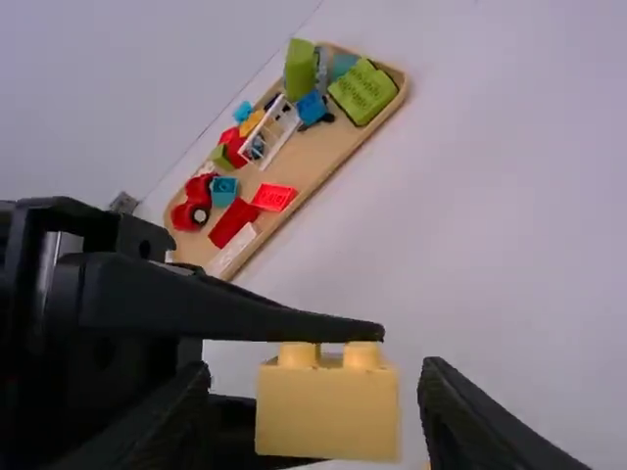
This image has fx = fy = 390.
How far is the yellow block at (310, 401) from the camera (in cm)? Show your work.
Physical size ≈ 3.3 cm
Edge pixels: (256, 401), (399, 401)
Size in the image = 399 - 256 = 143 px
Depth = focal length * physical size / size in the image = 390 * 3.3 / 143 = 9.0 cm
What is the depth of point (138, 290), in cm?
9.9
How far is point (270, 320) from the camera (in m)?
0.10
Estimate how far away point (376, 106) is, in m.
0.41
